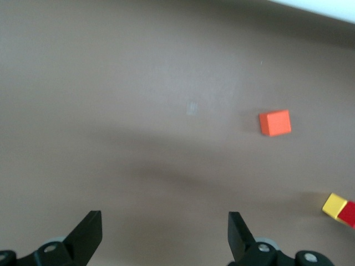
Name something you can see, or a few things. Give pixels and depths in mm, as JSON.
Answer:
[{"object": "yellow cube", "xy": [334, 205], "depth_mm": 527}]

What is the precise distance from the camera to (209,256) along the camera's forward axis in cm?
56.9

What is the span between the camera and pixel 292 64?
50.9cm

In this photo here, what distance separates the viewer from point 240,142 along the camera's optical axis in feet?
1.746

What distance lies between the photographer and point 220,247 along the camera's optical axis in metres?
0.566

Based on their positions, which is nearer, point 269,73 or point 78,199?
point 269,73

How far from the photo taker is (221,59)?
50.6cm

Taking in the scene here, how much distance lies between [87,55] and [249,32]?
0.383 m

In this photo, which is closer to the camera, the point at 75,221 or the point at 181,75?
the point at 181,75

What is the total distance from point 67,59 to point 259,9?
46.2cm

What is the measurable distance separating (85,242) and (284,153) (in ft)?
1.713

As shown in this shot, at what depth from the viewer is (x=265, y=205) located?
55.3cm

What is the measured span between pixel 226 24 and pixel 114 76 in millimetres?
287

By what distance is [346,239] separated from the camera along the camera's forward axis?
569 millimetres

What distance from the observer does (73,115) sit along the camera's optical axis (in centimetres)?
51.8

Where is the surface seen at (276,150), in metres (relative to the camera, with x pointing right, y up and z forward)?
(0.243, -0.038, 0.536)

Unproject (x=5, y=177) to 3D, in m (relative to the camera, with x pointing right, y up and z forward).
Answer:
(-0.436, -0.105, 0.536)
